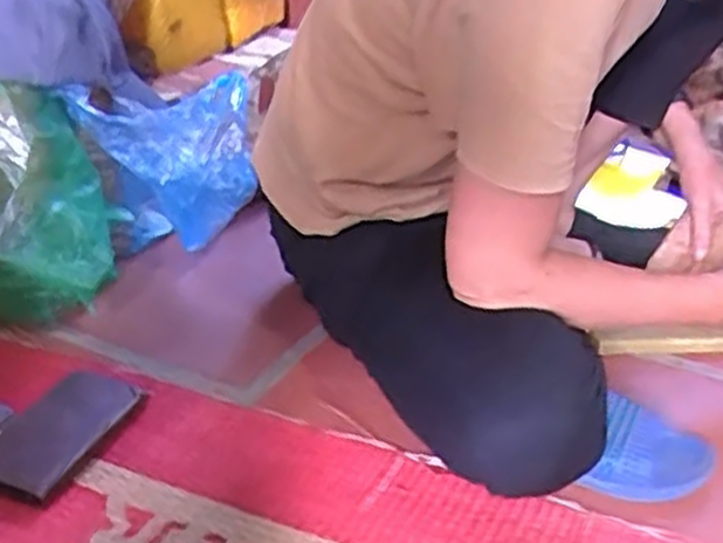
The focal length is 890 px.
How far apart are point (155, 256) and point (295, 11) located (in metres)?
0.571

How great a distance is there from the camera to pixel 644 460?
71.9 cm

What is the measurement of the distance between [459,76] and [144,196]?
1.647 ft

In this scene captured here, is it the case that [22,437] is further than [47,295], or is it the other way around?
[47,295]

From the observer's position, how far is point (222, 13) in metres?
1.343

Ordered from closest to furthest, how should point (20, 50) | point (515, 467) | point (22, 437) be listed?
point (515, 467)
point (22, 437)
point (20, 50)

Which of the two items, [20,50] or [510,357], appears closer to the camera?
[510,357]

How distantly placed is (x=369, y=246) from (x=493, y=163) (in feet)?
0.671

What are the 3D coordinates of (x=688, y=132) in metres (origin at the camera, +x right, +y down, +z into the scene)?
(0.351, -0.149, 0.964)

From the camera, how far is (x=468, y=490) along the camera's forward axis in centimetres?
71.2

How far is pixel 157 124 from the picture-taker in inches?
36.08

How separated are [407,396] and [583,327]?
162mm

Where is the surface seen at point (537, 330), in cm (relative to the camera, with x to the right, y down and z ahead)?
(13.8, 4.6, 70.2)

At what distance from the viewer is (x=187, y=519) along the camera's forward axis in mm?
689

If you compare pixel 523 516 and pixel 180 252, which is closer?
pixel 523 516

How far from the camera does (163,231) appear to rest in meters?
1.056

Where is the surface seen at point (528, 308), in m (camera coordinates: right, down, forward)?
(0.136, 0.030, 0.729)

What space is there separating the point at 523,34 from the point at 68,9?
1.497ft

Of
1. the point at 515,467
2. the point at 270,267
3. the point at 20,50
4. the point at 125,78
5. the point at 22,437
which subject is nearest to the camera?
the point at 515,467

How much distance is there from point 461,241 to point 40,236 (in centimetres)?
41.4

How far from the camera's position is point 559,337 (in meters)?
0.704

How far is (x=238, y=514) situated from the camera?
693 millimetres

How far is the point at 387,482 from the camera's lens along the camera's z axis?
0.721 meters
